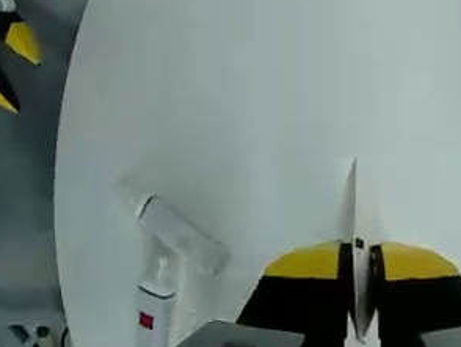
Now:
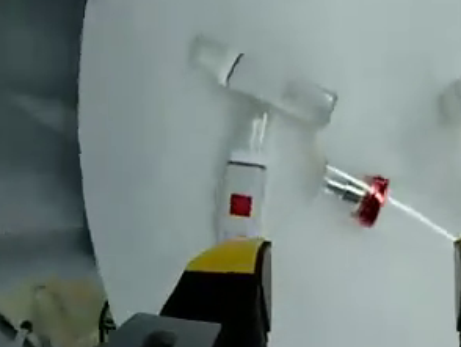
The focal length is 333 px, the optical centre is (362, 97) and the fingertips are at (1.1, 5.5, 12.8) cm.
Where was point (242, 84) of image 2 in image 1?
[149, 225]
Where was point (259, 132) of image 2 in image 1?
[162, 269]
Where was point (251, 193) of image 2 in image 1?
[153, 314]
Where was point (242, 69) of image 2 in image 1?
[150, 212]
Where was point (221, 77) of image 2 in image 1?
[135, 216]
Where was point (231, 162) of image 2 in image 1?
[140, 287]
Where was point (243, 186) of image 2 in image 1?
[148, 307]
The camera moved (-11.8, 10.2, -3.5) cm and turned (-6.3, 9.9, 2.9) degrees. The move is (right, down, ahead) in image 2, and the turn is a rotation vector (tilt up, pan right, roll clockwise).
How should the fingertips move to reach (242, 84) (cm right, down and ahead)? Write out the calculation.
Same point in image 1: (149, 225)
Lens distortion: too large to triangulate
Depth by eye ≈ 23.3 cm
Right of the camera ≈ -8.8 cm
Down from the camera ≈ -1.0 cm
Offset = (right, down, depth) - fingertips = (-8.8, -1.0, 23.3) - (1.1, 5.5, 12.8) = (-9.9, -6.5, 10.5) cm
Between the fingers? no
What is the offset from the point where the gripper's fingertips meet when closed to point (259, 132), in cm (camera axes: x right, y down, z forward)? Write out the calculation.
Same point in image 1: (162, 269)
Lens distortion: too large to triangulate
Depth by eye ≈ 23.2 cm
Right of the camera ≈ -7.4 cm
Down from the camera ≈ 2.5 cm
Offset = (right, down, depth) - fingertips = (-7.4, 2.5, 23.2) - (1.1, 5.5, 12.8) = (-8.5, -3.0, 10.4) cm
Between the fingers? no
